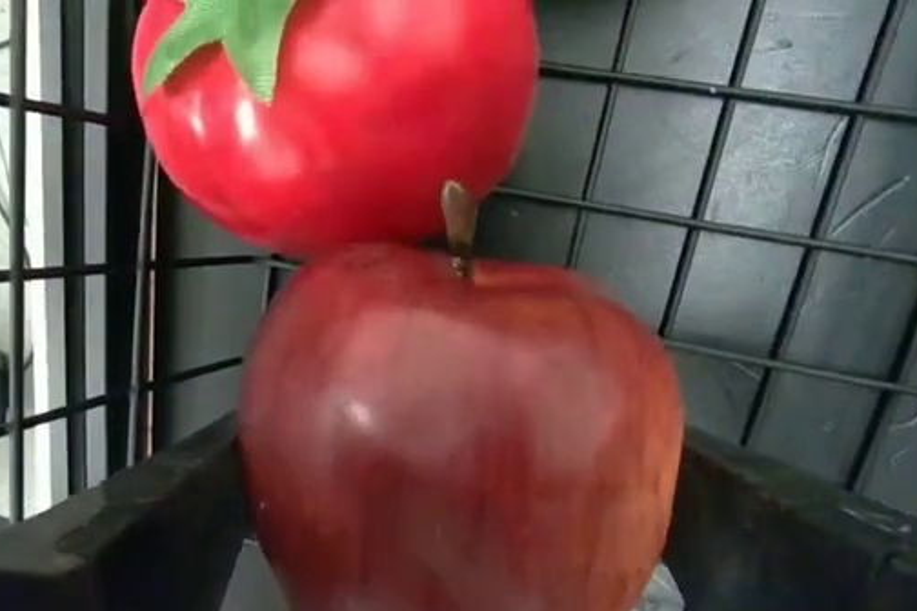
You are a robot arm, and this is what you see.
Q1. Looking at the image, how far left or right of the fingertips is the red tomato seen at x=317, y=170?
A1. About 21 mm to the left.

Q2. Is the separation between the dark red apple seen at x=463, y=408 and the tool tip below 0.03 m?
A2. no

